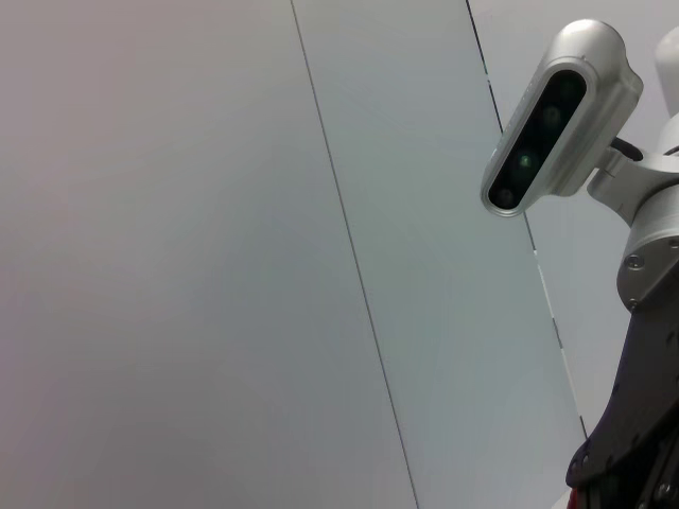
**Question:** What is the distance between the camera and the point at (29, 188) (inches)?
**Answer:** It's roughly 17.1 in from the lens.

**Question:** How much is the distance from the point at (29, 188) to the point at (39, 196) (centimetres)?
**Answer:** Looks like 0.8 cm.

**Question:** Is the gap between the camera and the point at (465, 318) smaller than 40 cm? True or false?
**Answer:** False

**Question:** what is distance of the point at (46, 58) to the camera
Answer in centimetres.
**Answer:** About 45.9 cm from the camera.

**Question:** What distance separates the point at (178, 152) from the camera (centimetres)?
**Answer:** 52.2 cm from the camera.

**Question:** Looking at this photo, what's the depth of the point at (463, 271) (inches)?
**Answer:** 30.9 in.

